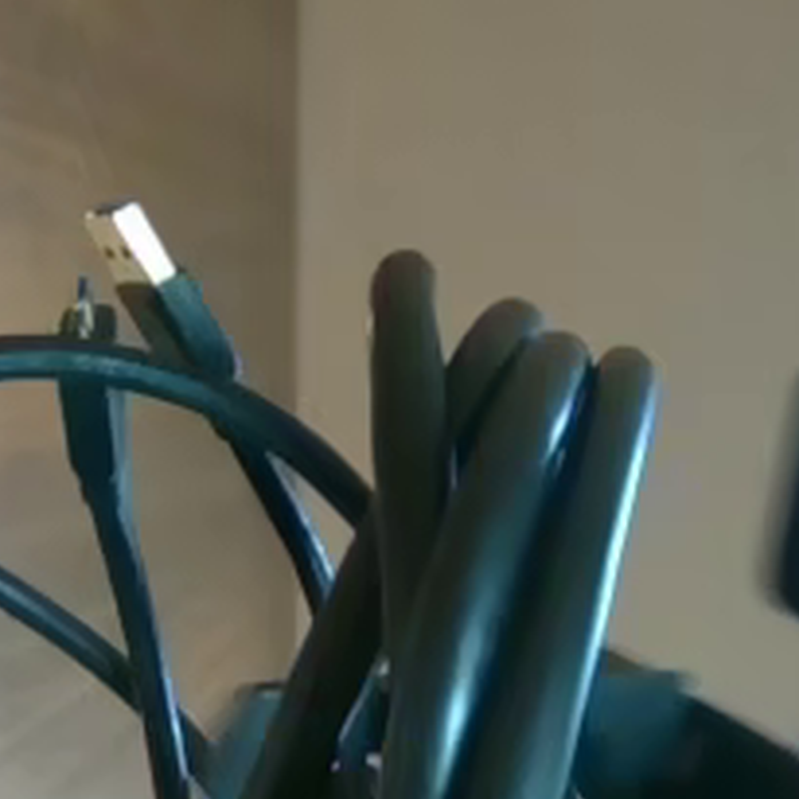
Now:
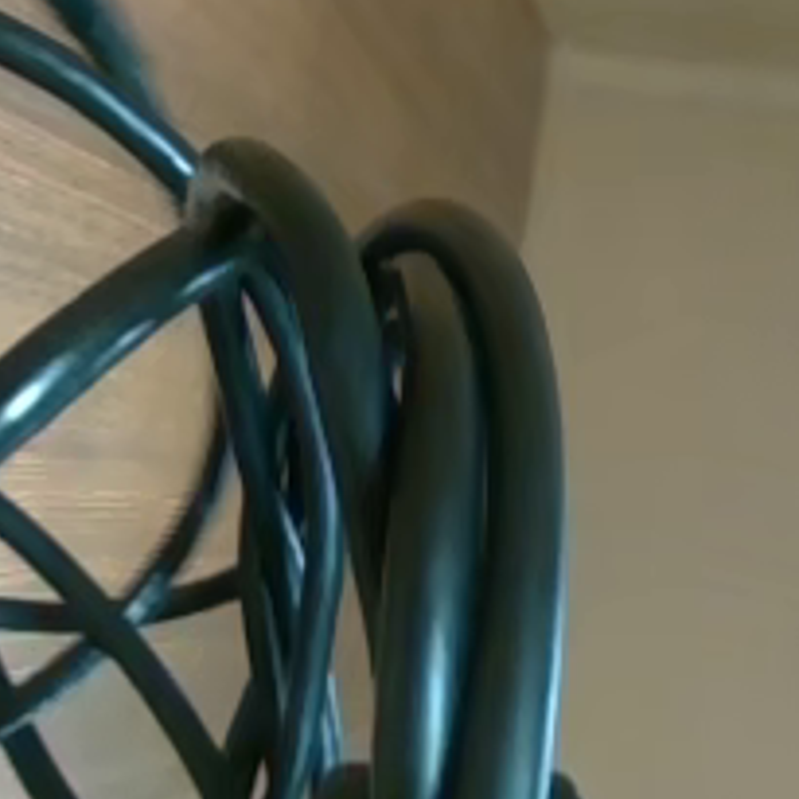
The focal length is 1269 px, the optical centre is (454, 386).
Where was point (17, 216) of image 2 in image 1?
out of view
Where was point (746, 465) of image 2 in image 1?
[563, 269]
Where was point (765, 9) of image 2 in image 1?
out of view
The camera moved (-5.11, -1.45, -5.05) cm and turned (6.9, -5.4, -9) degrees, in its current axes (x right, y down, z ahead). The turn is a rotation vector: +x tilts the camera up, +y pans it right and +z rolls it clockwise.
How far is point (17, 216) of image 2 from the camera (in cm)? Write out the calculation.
Same point in image 1: out of view, so can't triangulate
Depth ≈ 38.3 cm
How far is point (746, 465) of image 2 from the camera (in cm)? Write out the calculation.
Same point in image 1: (563, 269)
Lens distortion: small
With the camera's turn undone = (563, 269) rotated by (-6.9, 5.4, 9) degrees = (689, 449)
Disparity in x = 689 − 746 = -57 px
Pixels from centre = 689 − 454 = 235 px
Depth = (focal length × move right − pixels from centre × move ahead) ÷ disparity = (1269 × (-5.11) − 235 × (-5.05)) ÷ (-57) = (-6484.59 − (-1186.75)) ÷ (-57) = -5297.84 ÷ (-57) = 92.9 cm
